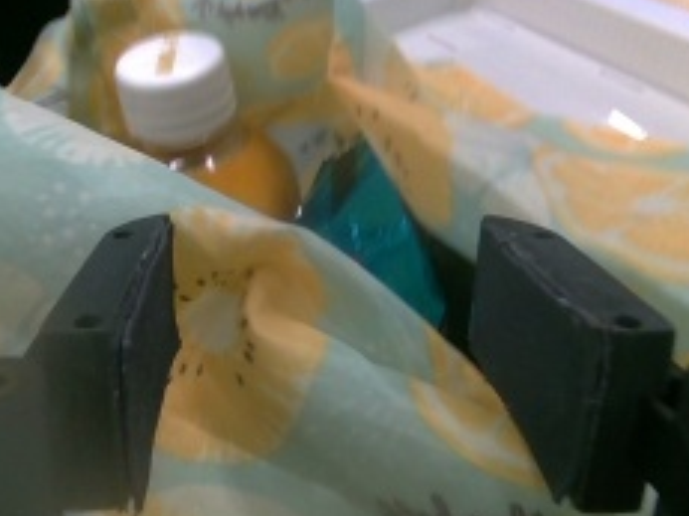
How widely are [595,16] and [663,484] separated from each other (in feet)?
1.452

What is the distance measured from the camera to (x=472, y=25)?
516 mm

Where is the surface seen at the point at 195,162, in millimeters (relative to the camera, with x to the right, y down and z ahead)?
(-42, -27, 176)

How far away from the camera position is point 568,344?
7.6 centimetres

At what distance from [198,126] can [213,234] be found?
8.0cm

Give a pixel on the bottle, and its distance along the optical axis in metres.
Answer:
(177, 90), 0.163 metres

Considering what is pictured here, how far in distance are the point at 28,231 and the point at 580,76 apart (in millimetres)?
424

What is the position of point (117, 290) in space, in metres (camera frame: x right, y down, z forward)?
(-0.026, 0.004, 0.073)

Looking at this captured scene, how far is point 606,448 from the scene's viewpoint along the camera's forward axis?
7.6 cm

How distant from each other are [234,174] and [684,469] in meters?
0.135

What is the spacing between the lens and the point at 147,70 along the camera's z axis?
163 millimetres

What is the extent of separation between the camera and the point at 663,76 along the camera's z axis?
1.385ft

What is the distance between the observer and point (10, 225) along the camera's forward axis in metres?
0.098

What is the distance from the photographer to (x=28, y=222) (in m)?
0.098

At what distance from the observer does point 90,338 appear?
64 millimetres

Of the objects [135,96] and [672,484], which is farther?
[135,96]

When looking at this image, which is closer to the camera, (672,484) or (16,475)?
(16,475)
